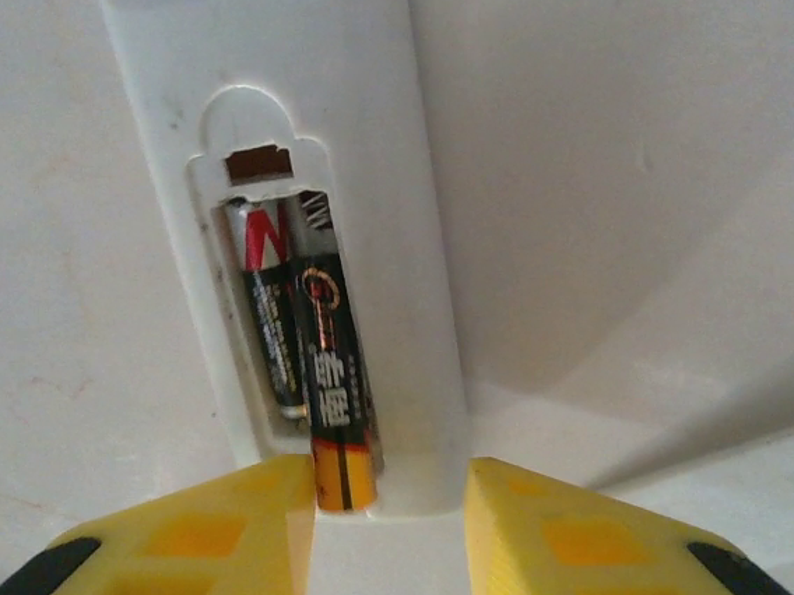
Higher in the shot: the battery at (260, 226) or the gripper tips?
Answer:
In the shot, the battery at (260, 226) appears higher than the gripper tips.
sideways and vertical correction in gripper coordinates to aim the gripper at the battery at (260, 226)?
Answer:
Move 2.2 centimeters left and 4.0 centimeters up.
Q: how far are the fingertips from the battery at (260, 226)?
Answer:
I'd put it at 4.9 centimeters.
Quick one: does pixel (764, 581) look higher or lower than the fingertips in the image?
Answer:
Pixel (764, 581) is lower in the image.
